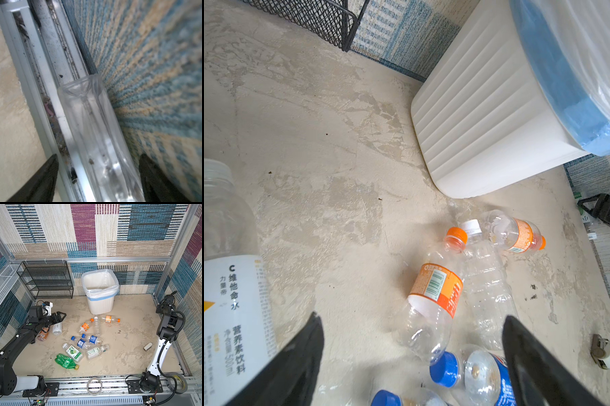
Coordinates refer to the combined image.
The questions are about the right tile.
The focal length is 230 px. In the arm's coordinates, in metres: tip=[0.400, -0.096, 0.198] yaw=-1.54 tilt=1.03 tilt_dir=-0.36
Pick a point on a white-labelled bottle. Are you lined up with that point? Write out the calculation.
White-labelled bottle: pixel (206, 281)
Where the gripper would land if lowered vertically: (314, 319)
Gap right in the image: about -0.085 m
Gap up in the image: about 0.024 m
Image right, in the arm's axes = (cos(yaw), sin(yaw)) = (cos(-1.54), sin(-1.54)) = (0.031, -1.000)
Image up, in the arm's axes = (-sin(yaw), cos(yaw)) = (1.000, 0.031)
Move = gap right * image right + gap up * image up = -0.085 * (0.031, -1.000) + 0.024 * (1.000, 0.031) = (0.021, 0.086) m
New position = tip + move = (0.400, -0.096) + (0.021, 0.086) = (0.421, -0.010) m
Length of the move = sqrt(0.021^2 + 0.086^2) = 0.089 m
Lined up (within 0.02 m)? 0.089 >= 0.02, so no
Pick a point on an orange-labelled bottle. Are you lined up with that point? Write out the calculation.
Orange-labelled bottle: pixel (434, 295)
Where the gripper would land if lowered vertically: (314, 319)
Gap right in the image: about 0.112 m
Gap up in the image: about 0.022 m
Image right, in the arm's axes = (cos(yaw), sin(yaw)) = (cos(-1.54), sin(-1.54)) = (0.031, -1.000)
Image up, in the arm's axes = (-sin(yaw), cos(yaw)) = (1.000, 0.031)
Move = gap right * image right + gap up * image up = 0.112 * (0.031, -1.000) + 0.022 * (1.000, 0.031) = (0.025, -0.111) m
New position = tip + move = (0.400, -0.096) + (0.025, -0.111) = (0.425, -0.207) m
Length of the move = sqrt(0.025^2 + (-0.111)^2) = 0.114 m
Lined up (within 0.02 m)? 0.114 >= 0.02, so no
